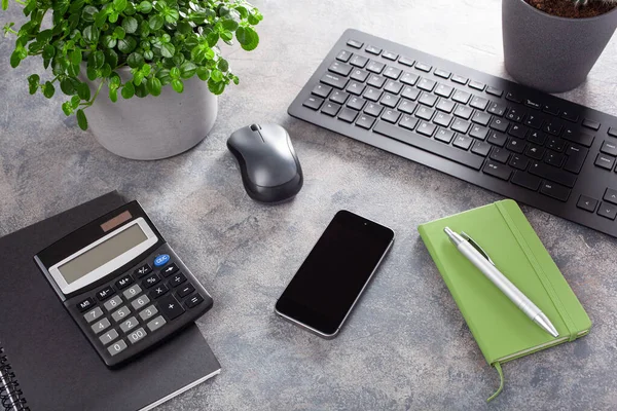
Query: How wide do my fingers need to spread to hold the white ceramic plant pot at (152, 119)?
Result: I'd estimate 12.0 cm.
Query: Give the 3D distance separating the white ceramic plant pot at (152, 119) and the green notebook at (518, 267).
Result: About 36.0 cm, straight-line.
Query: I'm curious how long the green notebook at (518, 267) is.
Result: It comes to about 14.3 cm.
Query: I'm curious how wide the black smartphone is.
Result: 5.9 cm, roughly.
